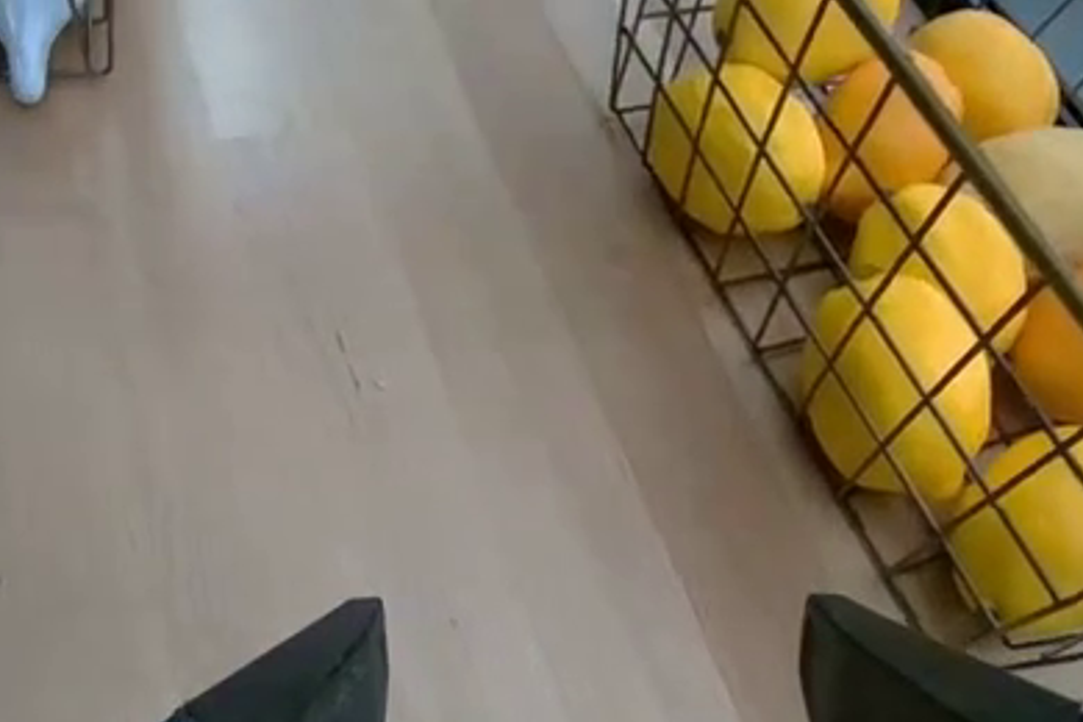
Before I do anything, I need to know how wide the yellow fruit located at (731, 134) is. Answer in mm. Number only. 61
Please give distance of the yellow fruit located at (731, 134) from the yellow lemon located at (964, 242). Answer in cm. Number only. 8.2
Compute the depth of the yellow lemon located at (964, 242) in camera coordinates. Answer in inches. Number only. 11.1
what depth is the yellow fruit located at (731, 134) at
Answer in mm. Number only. 300
